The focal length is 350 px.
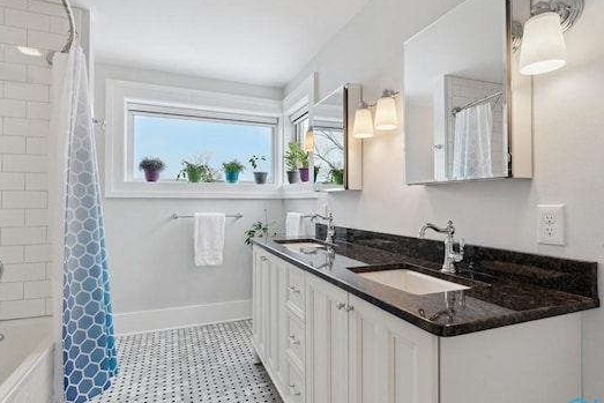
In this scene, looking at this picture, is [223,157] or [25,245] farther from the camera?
[223,157]

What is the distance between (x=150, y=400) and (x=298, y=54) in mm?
2546

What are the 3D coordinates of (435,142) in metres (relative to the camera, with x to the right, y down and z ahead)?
(0.57, -0.25, 1.45)

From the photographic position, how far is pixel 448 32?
4.53 ft

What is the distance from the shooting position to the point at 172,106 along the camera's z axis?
3225 mm

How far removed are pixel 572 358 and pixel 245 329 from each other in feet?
8.36

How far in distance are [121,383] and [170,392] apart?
355 millimetres

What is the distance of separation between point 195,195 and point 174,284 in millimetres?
823

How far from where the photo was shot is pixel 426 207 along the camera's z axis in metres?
1.58

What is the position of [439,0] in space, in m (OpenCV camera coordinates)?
(0.60, -0.88, 1.52)

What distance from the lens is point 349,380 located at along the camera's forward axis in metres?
1.12

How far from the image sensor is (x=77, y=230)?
1.82 m

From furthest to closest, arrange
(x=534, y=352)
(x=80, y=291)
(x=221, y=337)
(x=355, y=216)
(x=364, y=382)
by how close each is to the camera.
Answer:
(x=221, y=337) → (x=355, y=216) → (x=80, y=291) → (x=364, y=382) → (x=534, y=352)

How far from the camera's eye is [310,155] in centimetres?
275

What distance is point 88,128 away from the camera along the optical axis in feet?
6.21

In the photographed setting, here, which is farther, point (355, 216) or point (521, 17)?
point (355, 216)

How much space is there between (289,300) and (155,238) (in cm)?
186

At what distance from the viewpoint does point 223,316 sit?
327 centimetres

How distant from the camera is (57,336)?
67.7 inches

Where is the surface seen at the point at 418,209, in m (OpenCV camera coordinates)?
(0.56, 0.04, 1.63)

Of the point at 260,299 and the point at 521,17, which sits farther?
the point at 260,299

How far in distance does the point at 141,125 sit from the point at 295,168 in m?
1.45

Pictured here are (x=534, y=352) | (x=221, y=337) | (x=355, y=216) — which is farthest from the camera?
(x=221, y=337)
